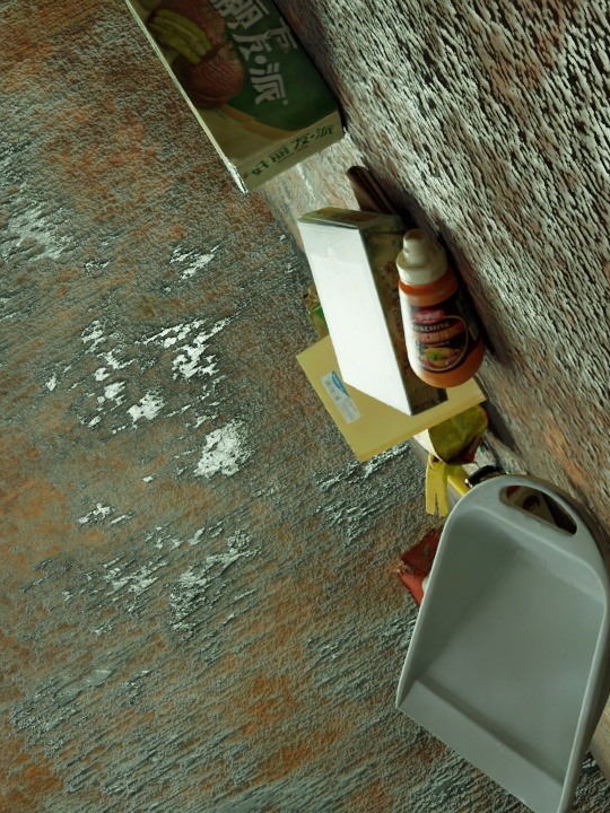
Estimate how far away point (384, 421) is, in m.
1.11
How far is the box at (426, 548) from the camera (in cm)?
111.4
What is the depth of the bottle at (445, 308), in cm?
86.9
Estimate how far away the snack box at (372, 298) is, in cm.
99.8
